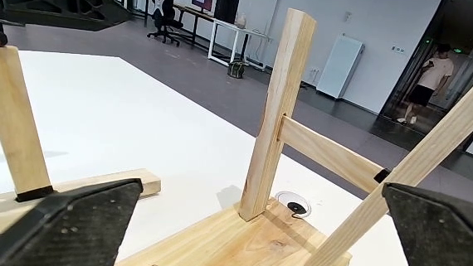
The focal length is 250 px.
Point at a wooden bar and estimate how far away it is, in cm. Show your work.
Pixel: (295, 41)
Edge pixels: (249, 220), (303, 12)
Size in the image = √((303 − 249)² + (220 − 12)²) = 215 px
Physical size ≈ 21.1 cm
Depth = focal length × physical size ÷ size in the image = 250 × 21.1 ÷ 215 = 24.5 cm
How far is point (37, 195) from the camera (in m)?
0.226
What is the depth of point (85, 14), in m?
0.192
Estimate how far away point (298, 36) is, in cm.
22.2
